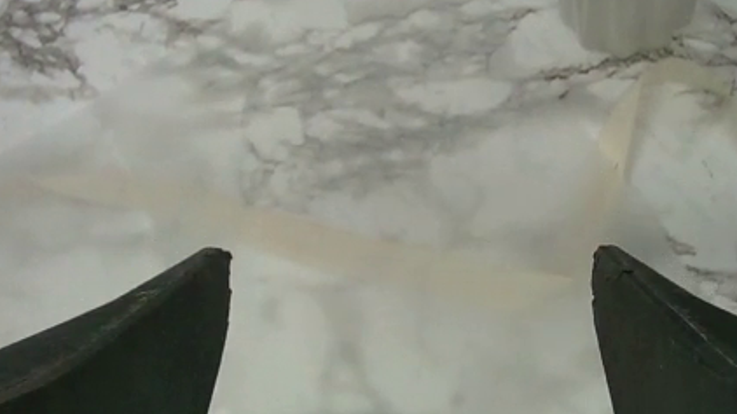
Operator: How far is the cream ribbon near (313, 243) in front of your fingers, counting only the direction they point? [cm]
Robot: 16.3 cm
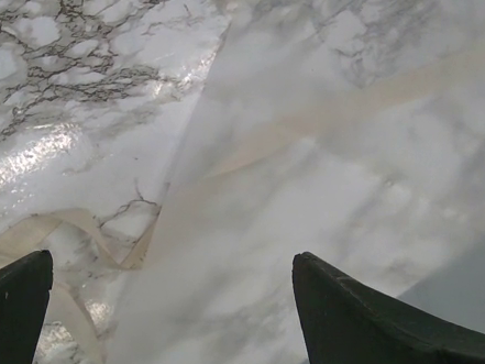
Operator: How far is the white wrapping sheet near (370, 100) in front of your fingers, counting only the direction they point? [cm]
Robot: 25.6 cm
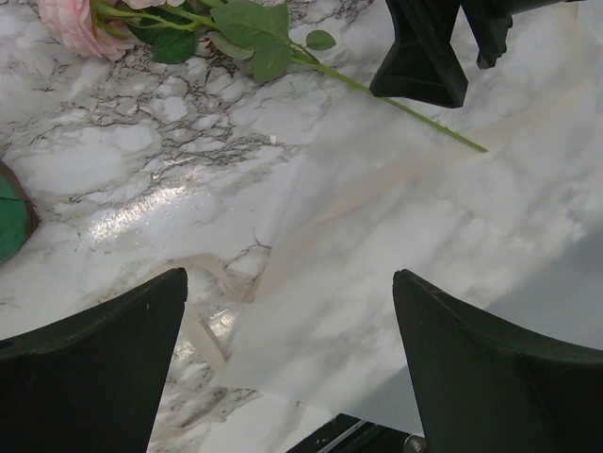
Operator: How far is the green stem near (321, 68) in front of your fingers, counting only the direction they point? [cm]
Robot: 27.7 cm
